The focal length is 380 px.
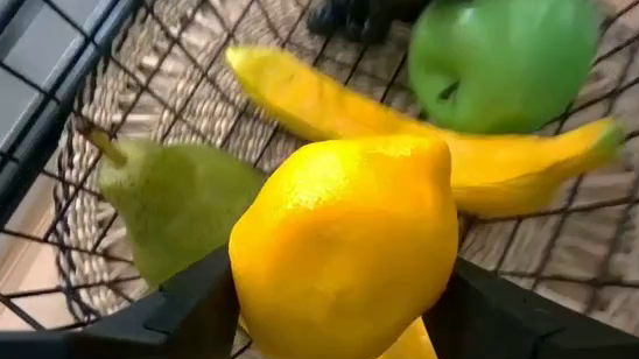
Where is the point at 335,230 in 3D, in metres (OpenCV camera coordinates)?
(0.003, 0.010, 0.073)

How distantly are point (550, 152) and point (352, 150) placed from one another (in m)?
0.120

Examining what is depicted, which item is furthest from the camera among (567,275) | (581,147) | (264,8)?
(264,8)

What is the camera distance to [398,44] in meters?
0.254

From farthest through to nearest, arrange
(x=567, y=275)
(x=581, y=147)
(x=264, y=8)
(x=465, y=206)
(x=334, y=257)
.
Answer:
1. (x=264, y=8)
2. (x=567, y=275)
3. (x=465, y=206)
4. (x=581, y=147)
5. (x=334, y=257)

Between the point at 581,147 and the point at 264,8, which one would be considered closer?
the point at 581,147

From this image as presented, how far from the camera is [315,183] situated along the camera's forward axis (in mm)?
76

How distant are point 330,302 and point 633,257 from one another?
21.1 centimetres

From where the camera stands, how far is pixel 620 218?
21.3cm

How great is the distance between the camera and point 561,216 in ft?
0.709

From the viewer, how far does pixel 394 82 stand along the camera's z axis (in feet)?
0.810

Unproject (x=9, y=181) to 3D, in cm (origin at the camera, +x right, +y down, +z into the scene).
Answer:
(-21.6, 0.1, 25.0)

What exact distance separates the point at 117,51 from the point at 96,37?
20 mm

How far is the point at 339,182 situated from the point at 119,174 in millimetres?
112

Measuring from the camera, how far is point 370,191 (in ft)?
0.241

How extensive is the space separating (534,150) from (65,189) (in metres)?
0.274

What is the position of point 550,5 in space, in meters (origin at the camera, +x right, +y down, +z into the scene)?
(0.095, -0.072, 0.162)

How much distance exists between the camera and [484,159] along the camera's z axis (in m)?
0.172

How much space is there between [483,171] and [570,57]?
0.061 m

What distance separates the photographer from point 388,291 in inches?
3.05

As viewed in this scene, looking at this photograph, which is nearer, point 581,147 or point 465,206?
point 581,147

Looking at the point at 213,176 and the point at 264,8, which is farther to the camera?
the point at 264,8

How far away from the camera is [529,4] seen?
0.162 metres
